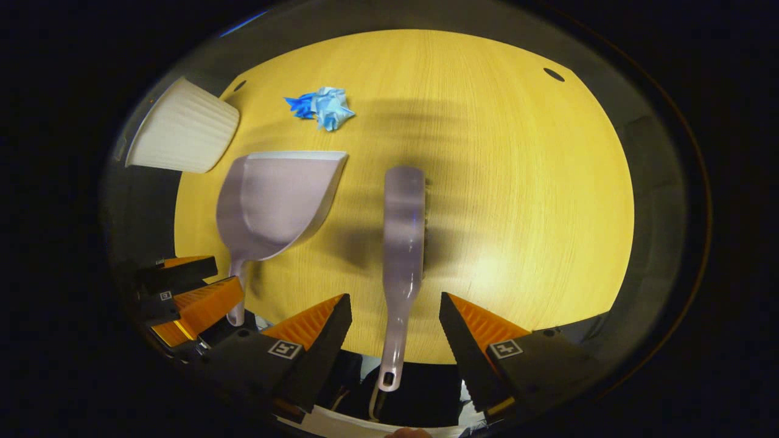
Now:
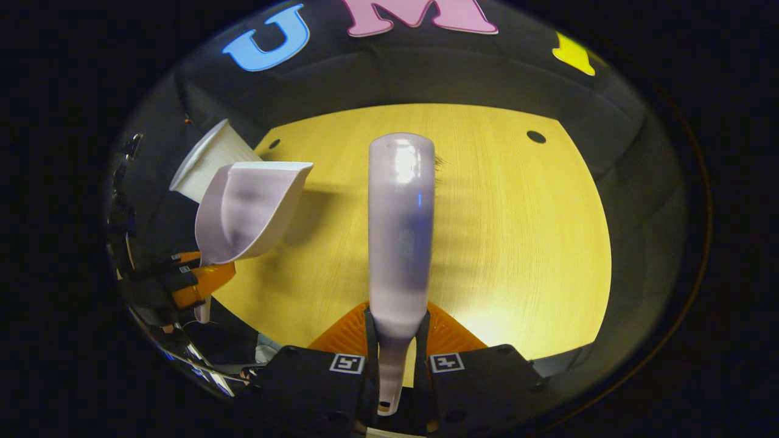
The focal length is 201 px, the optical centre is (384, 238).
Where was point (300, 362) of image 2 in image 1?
on the gripper
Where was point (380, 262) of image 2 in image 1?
moved
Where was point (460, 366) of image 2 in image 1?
on the gripper
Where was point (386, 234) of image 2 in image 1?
moved
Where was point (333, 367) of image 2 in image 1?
on the gripper
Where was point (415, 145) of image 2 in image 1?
moved
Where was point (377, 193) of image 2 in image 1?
moved
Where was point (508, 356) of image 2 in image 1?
on the gripper
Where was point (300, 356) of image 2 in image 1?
on the gripper
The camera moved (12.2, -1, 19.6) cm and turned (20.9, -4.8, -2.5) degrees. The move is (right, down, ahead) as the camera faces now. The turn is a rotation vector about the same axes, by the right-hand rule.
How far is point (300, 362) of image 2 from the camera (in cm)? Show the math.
In image 1: it moves with the camera, so can't triangulate
Depth by eye ≈ 6.3 cm
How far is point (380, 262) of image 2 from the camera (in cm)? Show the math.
In image 1: it moved, so can't triangulate
Depth by eye ≈ 10.2 cm
